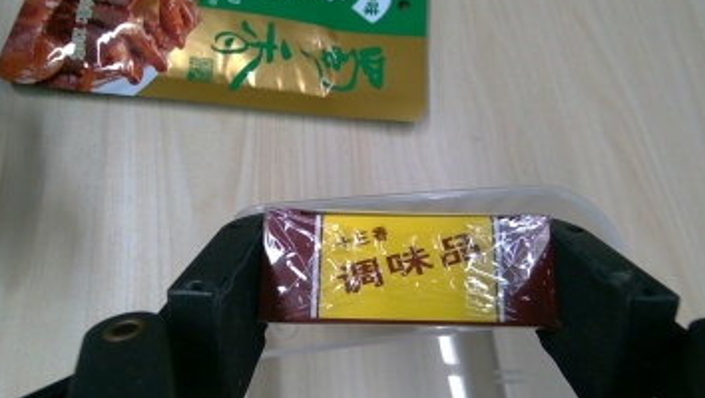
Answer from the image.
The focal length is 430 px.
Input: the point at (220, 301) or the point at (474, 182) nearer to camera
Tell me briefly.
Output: The point at (220, 301) is nearer.
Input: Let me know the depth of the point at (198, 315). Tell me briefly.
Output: Around 2.6 inches.
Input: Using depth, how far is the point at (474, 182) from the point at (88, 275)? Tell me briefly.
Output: Roughly 8.1 inches in a straight line.
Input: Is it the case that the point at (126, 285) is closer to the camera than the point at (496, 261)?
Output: no
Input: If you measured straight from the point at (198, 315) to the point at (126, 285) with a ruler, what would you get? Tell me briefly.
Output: Roughly 6.5 inches in a straight line.
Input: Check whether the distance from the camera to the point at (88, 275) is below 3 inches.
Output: no
